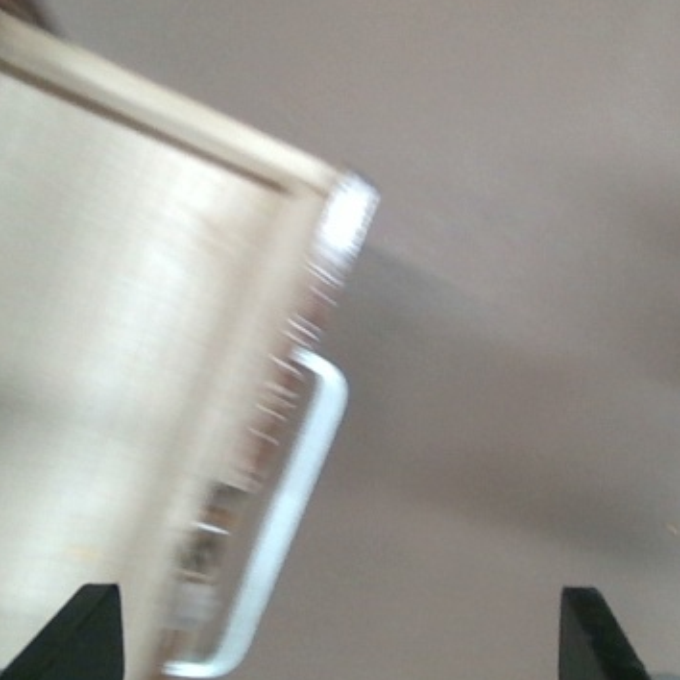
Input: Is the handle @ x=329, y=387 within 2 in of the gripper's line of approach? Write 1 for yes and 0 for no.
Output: 1
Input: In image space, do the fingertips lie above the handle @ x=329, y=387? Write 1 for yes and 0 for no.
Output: 0
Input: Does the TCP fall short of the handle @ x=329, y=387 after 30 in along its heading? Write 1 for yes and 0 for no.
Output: 0
